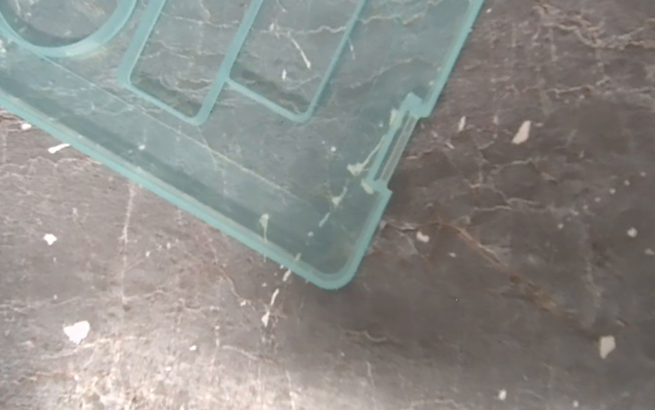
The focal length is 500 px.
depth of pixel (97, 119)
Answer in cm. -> 14.7 cm
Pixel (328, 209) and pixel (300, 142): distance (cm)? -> 2.1 cm
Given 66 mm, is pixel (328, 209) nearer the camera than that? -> no
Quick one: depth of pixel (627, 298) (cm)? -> 15.8 cm
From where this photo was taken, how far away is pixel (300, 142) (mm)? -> 150 mm
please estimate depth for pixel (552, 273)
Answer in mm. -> 157 mm
